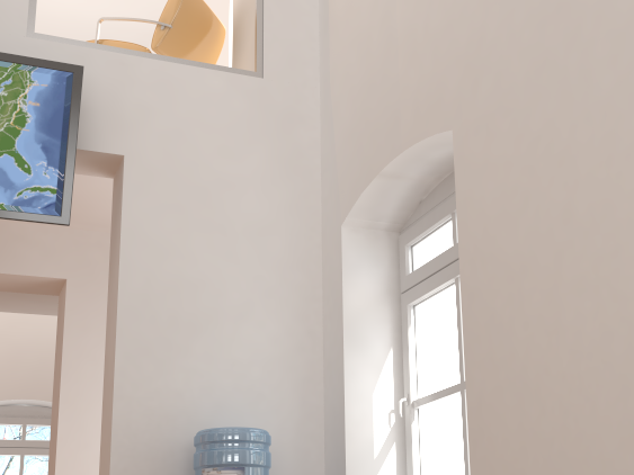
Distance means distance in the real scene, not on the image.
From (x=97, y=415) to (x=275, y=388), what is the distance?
2.53 meters

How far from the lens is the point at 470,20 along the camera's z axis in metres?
4.24

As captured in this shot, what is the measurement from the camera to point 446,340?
17.9 feet

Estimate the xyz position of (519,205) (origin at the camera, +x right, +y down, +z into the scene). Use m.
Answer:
(0.75, -0.12, 3.68)

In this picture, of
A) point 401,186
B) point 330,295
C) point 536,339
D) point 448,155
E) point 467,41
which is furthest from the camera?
point 330,295

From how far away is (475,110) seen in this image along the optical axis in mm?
4100

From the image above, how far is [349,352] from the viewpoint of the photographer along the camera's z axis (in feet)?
17.1

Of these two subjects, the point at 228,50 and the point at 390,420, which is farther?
the point at 228,50

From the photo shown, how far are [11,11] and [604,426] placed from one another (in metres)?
3.94

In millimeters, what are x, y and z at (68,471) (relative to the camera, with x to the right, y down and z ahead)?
(-1772, 1671, 7209)

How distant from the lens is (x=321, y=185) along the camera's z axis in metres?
5.82

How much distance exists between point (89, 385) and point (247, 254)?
2.52 metres

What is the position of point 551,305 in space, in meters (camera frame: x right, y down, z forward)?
(0.81, 0.24, 3.41)

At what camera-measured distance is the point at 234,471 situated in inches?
185

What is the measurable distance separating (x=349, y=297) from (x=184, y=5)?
199 cm

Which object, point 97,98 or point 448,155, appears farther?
point 97,98

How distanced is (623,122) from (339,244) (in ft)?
8.17

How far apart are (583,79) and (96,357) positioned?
5080mm

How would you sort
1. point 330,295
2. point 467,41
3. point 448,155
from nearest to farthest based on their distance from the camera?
point 467,41
point 448,155
point 330,295

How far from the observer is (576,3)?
3473mm

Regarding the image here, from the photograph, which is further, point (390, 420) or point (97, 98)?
point (97, 98)

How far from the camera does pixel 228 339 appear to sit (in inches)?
210

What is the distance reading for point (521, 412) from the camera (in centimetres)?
351
